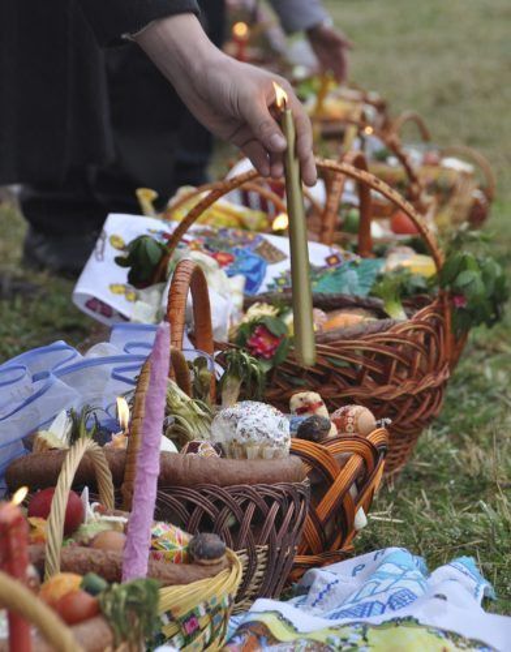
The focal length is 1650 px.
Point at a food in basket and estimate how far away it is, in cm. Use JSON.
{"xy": [252, 430], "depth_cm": 158.2}
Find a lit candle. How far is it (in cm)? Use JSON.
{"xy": [297, 241], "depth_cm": 147.3}
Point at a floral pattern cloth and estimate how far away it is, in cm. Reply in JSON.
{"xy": [217, 261], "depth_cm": 217.1}
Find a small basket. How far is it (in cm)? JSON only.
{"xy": [369, 350], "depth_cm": 184.7}
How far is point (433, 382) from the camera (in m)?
1.936
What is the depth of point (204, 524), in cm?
152.1
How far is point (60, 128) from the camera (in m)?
2.430
